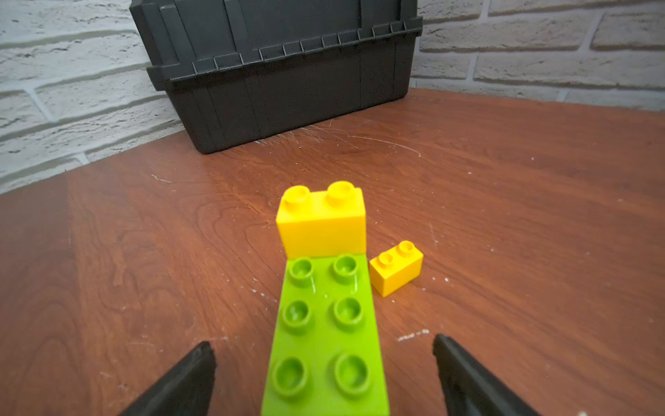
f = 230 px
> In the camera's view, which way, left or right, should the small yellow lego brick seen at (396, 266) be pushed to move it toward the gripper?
left
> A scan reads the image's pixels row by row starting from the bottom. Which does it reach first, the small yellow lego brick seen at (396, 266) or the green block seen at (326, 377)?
the green block
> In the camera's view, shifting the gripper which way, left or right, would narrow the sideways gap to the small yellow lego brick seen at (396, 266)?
right
